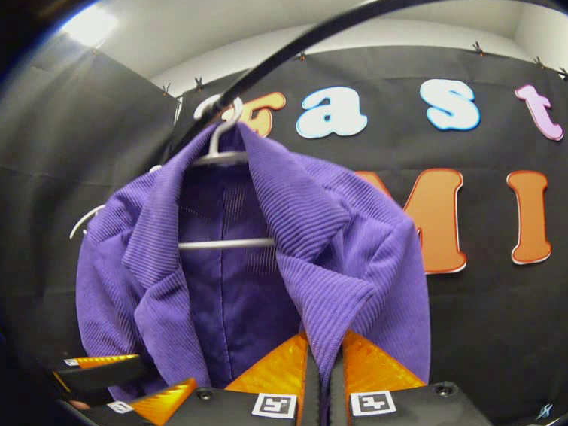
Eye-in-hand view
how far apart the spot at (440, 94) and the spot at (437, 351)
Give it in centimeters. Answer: I'd say 96.5 centimeters.
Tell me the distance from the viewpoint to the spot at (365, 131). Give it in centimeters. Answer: 70.3 centimeters, roughly.
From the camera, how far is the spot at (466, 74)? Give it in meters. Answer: Roughly 0.587 meters.
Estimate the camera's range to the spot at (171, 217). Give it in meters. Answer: It's about 0.232 meters away.
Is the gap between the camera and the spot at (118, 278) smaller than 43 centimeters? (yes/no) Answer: yes
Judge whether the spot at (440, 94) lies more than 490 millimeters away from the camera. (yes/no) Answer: yes
